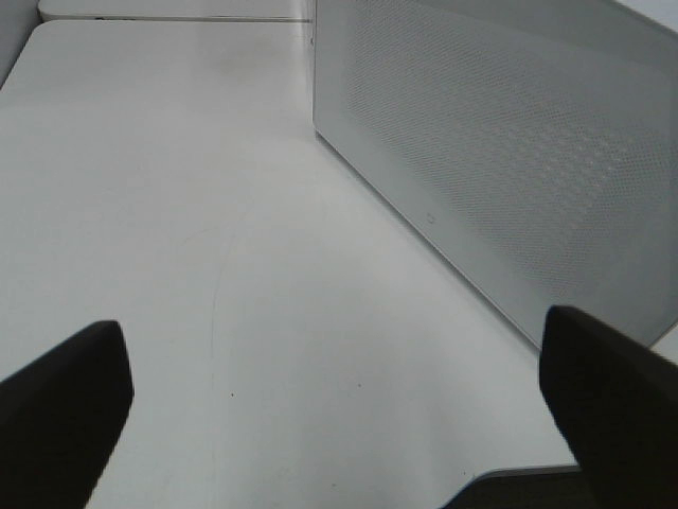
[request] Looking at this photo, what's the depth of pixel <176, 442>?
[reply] The camera is 34.5 centimetres from pixel <176, 442>.
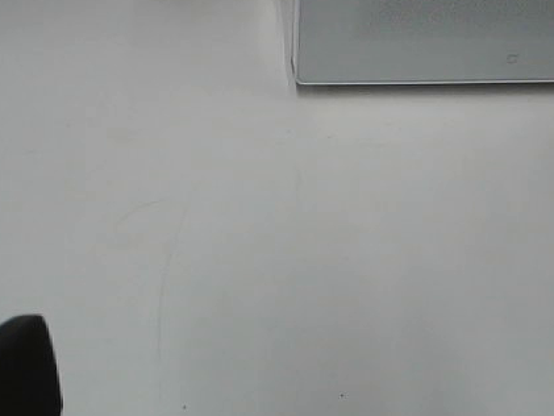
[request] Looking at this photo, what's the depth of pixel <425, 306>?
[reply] The camera is 41.0 centimetres from pixel <425, 306>.
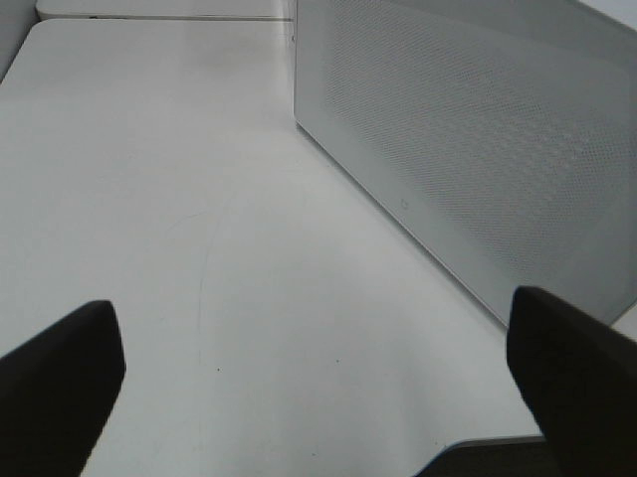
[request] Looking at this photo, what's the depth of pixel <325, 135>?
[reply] The camera is 50.0 centimetres from pixel <325, 135>.
